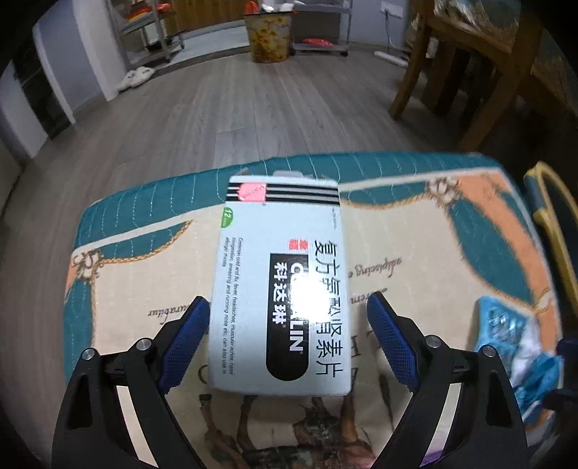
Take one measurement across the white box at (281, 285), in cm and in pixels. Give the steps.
Physical span ≈ 6.8 cm
Edges: (214, 285), (346, 285)
Span in the image = 346 - 214 = 132 px
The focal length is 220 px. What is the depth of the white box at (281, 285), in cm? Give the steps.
Distance from the camera = focal length · physical span / span in the image = 220 · 6.8 / 132 = 11.3 cm
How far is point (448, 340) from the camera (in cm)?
10.9
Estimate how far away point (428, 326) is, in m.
0.115
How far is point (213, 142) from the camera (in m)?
0.542
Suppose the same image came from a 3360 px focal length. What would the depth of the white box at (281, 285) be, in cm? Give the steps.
Distance from the camera = focal length · physical span / span in the image = 3360 · 6.8 / 132 = 173.1 cm
